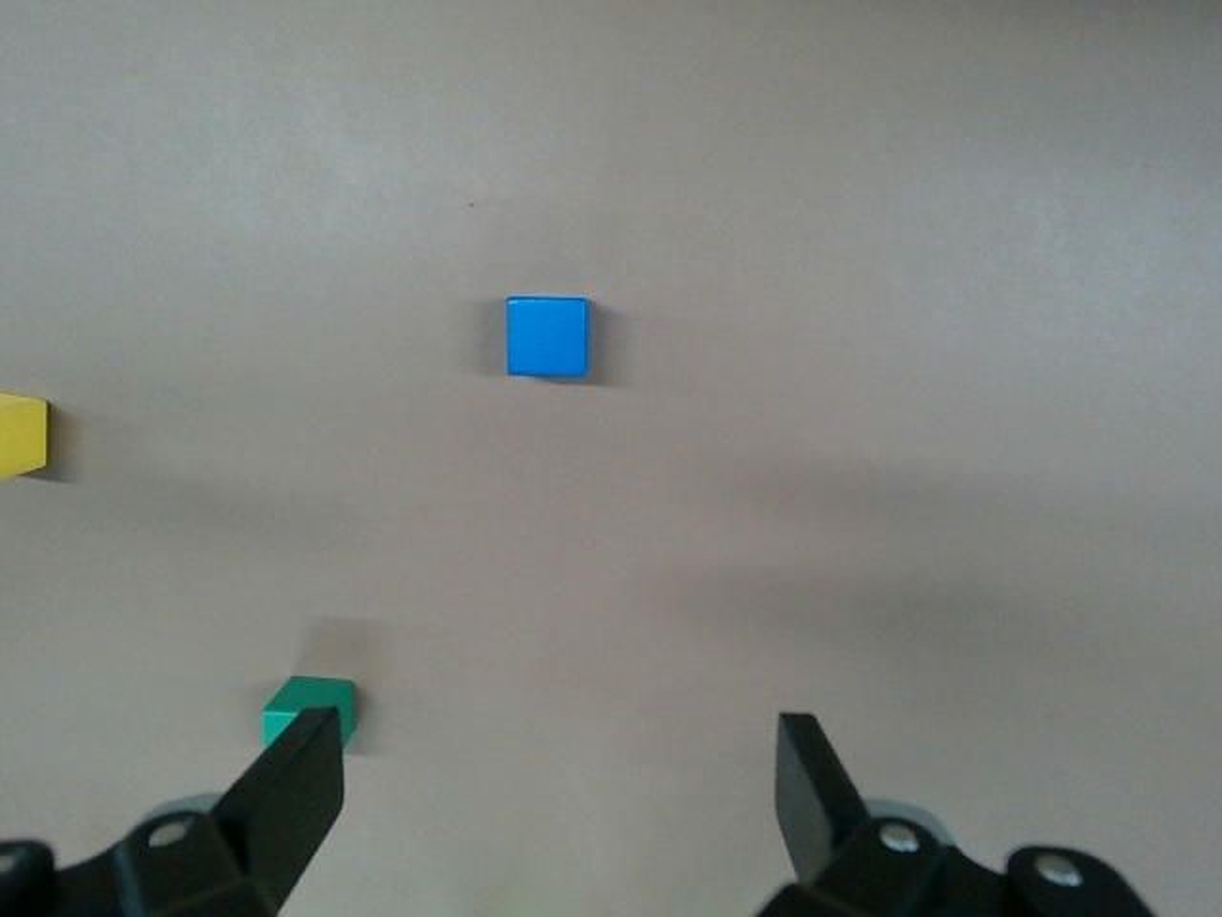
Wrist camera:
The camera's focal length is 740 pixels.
**Name the side of the blue cube at pixel [548, 339] where the green cube at pixel [314, 692] is, left or right.**
Left.

**Measuring distance in pixels from the image's bottom edge, which of the blue cube at pixel [548, 339] or the green cube at pixel [314, 692] is farther?**
The blue cube.

**To help a person at the camera spot the green cube at pixel [314, 692], should I tell them it's left or right of the blue cube at pixel [548, 339]?**
Left.

**Treating the picture as a map oriented with south at the top, which is further south: the blue cube at pixel [548, 339] or the green cube at pixel [314, 692]?**
The blue cube.

